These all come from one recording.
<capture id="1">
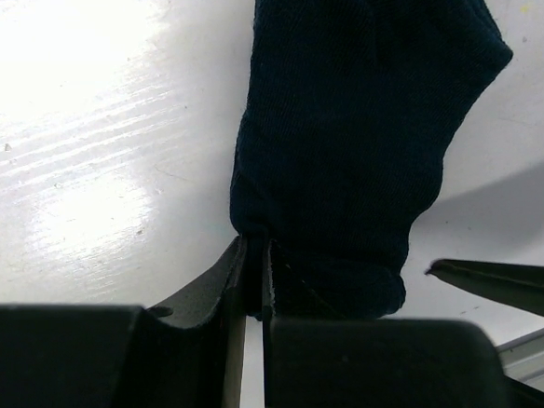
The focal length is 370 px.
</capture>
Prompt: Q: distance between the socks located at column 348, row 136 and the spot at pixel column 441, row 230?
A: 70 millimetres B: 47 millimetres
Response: A

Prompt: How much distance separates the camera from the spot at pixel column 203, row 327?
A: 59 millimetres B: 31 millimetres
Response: A

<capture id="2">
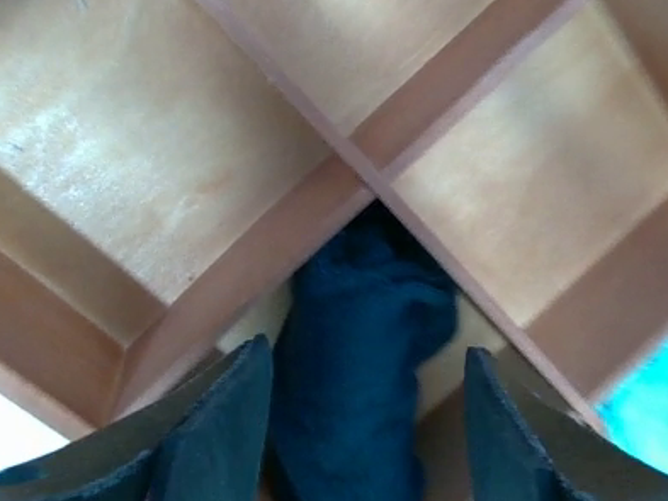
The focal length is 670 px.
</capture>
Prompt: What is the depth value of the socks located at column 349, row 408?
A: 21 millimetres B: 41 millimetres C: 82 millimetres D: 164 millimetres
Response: D

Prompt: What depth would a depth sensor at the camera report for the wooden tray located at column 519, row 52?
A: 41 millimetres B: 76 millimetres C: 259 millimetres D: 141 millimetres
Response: D

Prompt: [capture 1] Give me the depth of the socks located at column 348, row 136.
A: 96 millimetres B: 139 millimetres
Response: B

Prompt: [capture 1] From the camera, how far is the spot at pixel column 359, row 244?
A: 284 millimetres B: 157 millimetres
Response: B

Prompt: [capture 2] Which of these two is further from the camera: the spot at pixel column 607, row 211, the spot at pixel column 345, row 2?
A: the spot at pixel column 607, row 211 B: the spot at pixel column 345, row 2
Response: A

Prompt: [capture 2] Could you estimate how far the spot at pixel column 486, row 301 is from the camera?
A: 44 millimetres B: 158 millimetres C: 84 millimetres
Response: B

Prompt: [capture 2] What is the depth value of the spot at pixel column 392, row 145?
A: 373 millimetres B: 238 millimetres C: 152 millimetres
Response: C

